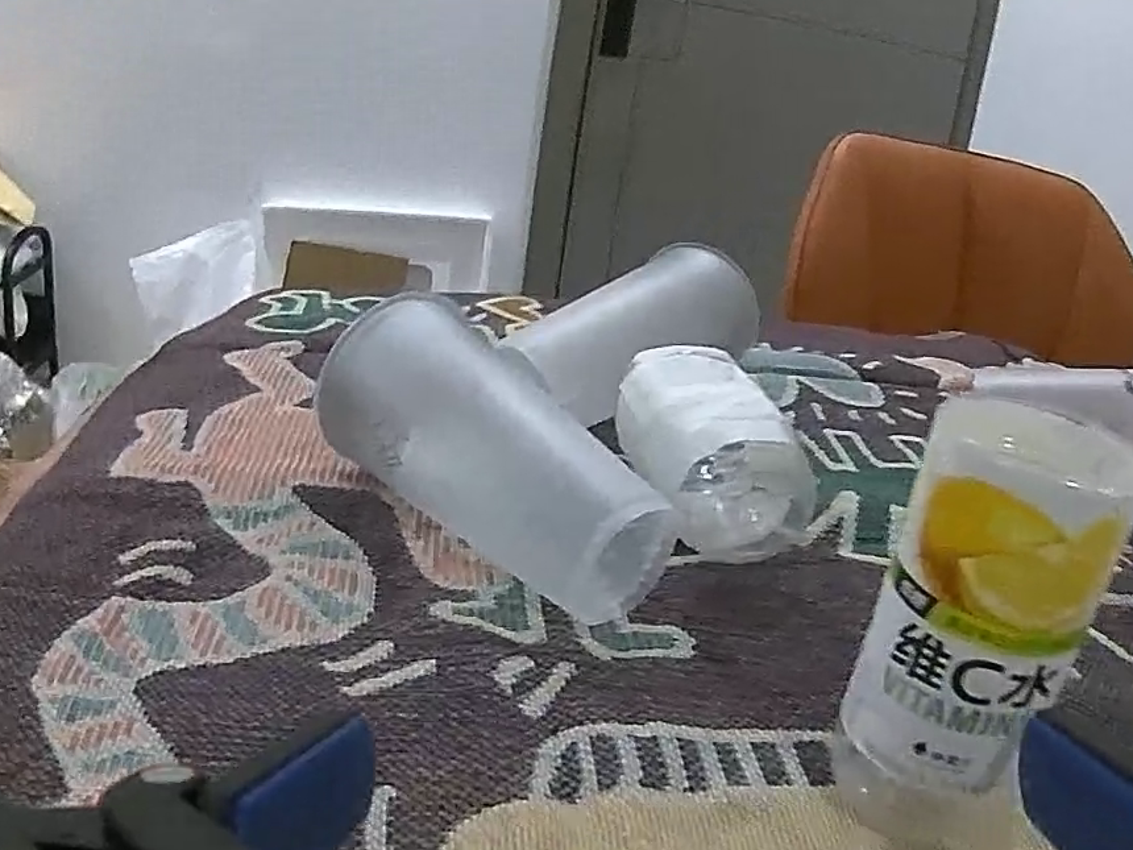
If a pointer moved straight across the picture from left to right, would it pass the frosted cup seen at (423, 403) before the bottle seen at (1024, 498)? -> yes
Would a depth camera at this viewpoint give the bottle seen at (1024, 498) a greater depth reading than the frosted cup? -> no
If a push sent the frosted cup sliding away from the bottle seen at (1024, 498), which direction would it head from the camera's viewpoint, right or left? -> left
